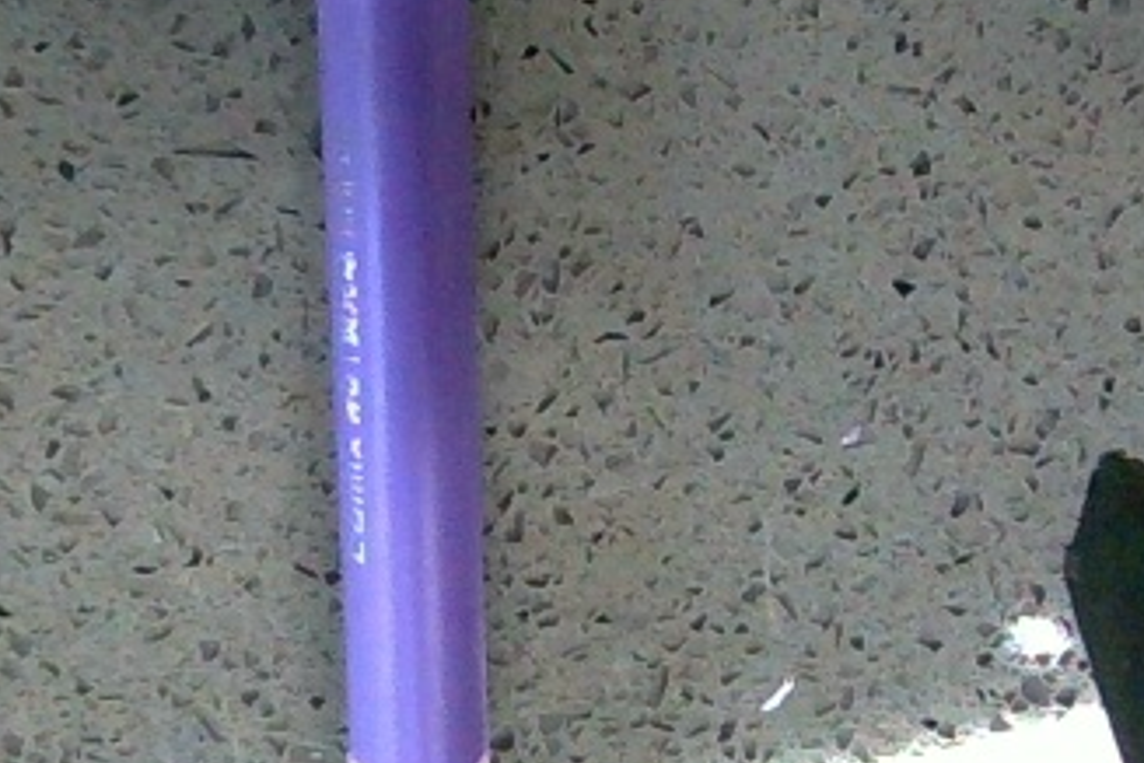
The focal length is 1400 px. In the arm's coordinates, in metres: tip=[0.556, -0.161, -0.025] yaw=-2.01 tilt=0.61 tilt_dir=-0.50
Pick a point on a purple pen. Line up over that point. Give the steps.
Purple pen: pixel (407, 372)
Where the gripper would land: (431, 453)
Offset right in the picture ≈ -0.002 m
Offset up in the picture ≈ 0.009 m
Picture right, in the arm's axes = (cos(yaw), sin(yaw)) = (cos(-2.01), sin(-2.01)) = (-0.425, -0.905)
Picture up, in the arm's axes = (-sin(yaw), cos(yaw)) = (0.905, -0.425)
Move = offset right × picture right + offset up × picture up = -0.002 × (-0.425, -0.905) + 0.009 × (0.905, -0.425) = (0.009, -0.002) m
New position = tip + move = (0.556, -0.161) + (0.009, -0.002) = (0.565, -0.163) m
Distance to move = √(0.009² + (-0.002)²) = 0.009 m
Already lined up (within 0.02 m)? 0.009 < 0.02, so yes
